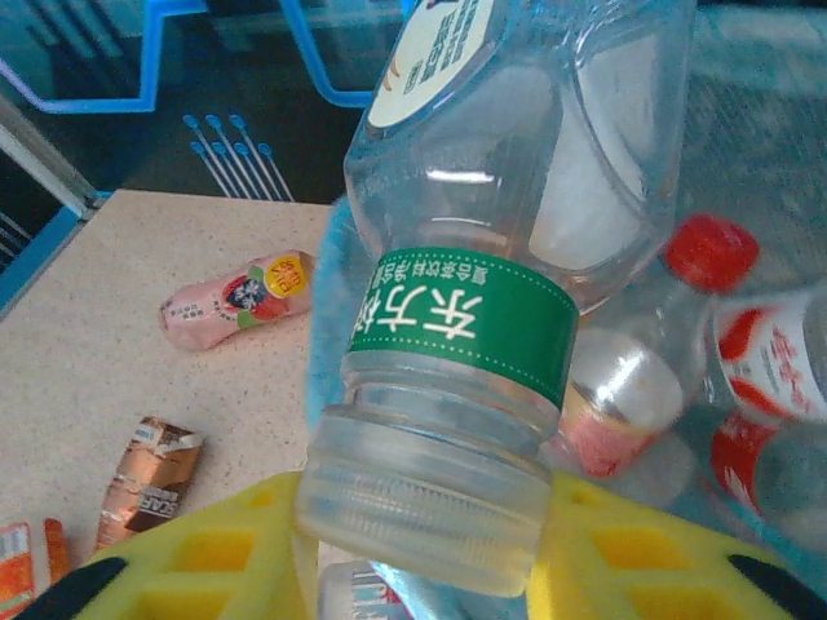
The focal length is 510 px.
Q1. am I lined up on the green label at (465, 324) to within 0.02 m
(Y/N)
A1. N

